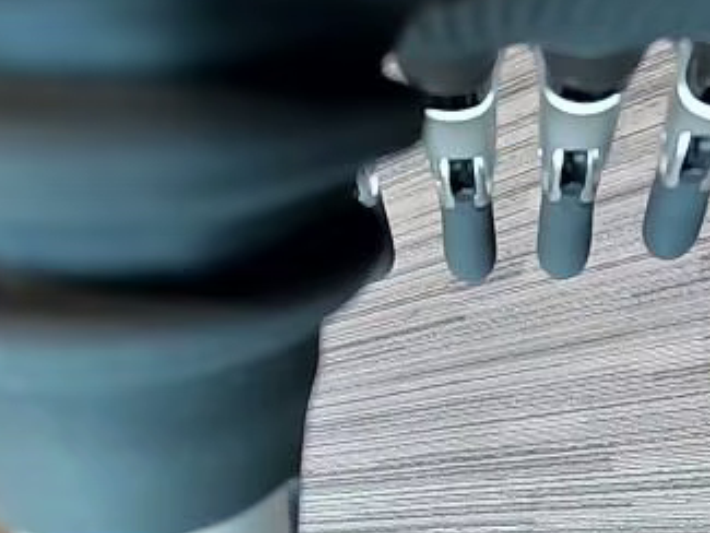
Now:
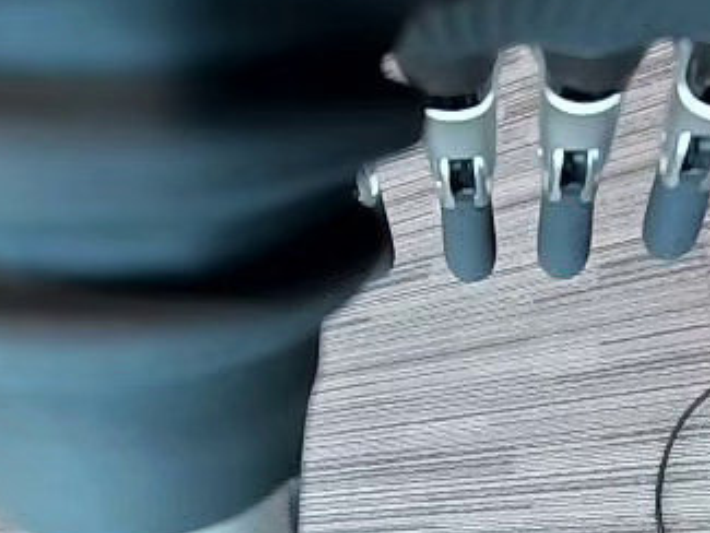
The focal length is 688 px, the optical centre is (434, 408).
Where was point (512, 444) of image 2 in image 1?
[611, 441]
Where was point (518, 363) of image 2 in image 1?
[617, 359]
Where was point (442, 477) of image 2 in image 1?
[539, 473]
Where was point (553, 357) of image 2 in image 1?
[653, 352]
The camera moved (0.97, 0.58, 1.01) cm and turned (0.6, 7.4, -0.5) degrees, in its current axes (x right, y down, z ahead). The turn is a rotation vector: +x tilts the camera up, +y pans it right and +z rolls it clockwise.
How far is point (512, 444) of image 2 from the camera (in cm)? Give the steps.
In image 1: (611, 441)
Lens distortion: small
Without the rotation = (611, 441) rotated by (-0.6, -7.4, 0.5) degrees = (519, 448)
Disparity in x = 519 − 512 = 7 px, too small to triangulate
Depth ≈ 74.7 cm
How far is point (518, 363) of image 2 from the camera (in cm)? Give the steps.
In image 1: (617, 359)
Lens distortion: small
Without the rotation = (617, 359) rotated by (-0.6, -7.4, 0.5) degrees = (525, 369)
Disparity in x = 525 − 518 = 7 px, too small to triangulate
Depth ≈ 77.2 cm
